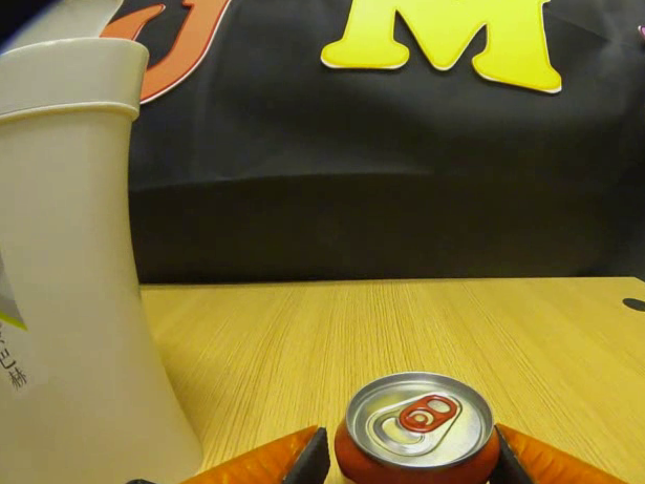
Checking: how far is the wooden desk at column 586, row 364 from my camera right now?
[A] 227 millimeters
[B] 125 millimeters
A
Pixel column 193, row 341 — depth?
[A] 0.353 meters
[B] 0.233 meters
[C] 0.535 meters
A
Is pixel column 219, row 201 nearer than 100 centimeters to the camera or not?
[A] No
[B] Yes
B
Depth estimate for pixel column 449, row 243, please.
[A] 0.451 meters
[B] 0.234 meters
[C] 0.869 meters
A
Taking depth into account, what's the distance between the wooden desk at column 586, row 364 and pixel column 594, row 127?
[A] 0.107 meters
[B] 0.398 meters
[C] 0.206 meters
B
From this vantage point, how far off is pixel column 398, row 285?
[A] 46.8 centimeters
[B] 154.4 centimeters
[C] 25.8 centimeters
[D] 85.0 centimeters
A
